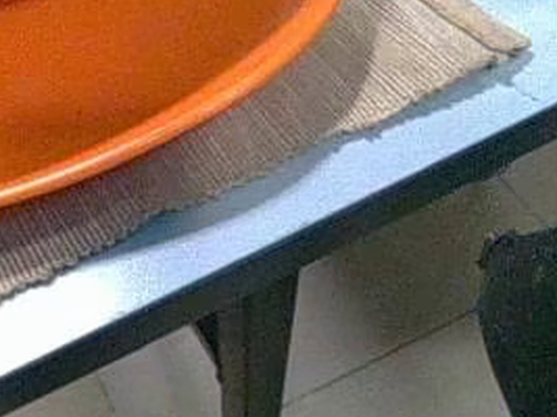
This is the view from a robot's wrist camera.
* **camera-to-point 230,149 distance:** 186 mm
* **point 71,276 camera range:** 169 mm
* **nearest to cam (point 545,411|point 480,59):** point 545,411
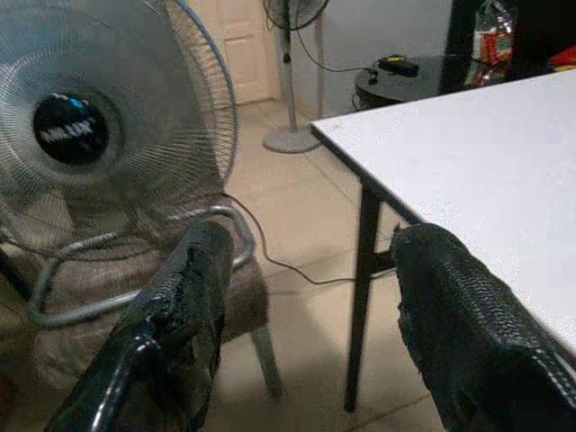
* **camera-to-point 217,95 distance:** 527 mm
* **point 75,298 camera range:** 619 mm
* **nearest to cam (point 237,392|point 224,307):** point 224,307
